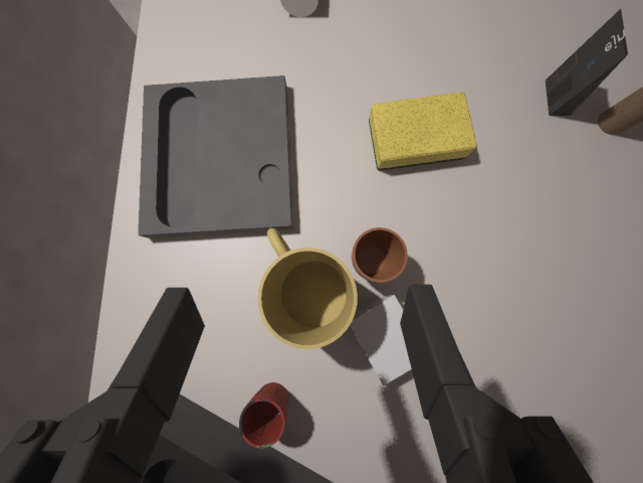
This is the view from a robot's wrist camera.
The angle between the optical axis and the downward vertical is 9 deg.
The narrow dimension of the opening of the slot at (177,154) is 0.049 metres.
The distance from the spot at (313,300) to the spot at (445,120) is 0.263 metres.
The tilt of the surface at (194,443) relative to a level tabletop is 90 deg.
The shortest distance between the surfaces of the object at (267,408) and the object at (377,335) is 0.096 metres.
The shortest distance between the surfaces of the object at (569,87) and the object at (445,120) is 0.117 metres.
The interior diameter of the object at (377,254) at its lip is 0.050 metres.
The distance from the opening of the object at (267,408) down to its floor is 0.054 metres.
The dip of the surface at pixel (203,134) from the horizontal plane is 0 deg.
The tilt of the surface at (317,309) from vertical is 90 deg.
